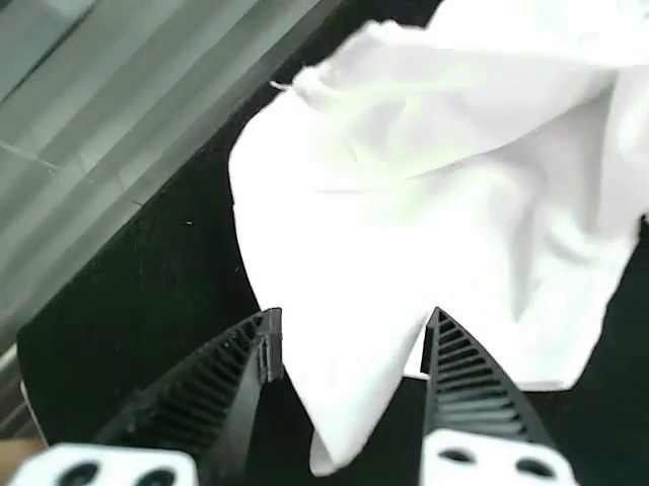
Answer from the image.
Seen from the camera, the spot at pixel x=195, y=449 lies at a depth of 81 mm.
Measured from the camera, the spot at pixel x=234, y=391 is 95 mm away.
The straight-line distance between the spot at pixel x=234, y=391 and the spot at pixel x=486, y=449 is 49 mm.
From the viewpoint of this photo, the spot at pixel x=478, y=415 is 85 mm away.
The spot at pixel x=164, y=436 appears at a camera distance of 82 mm.
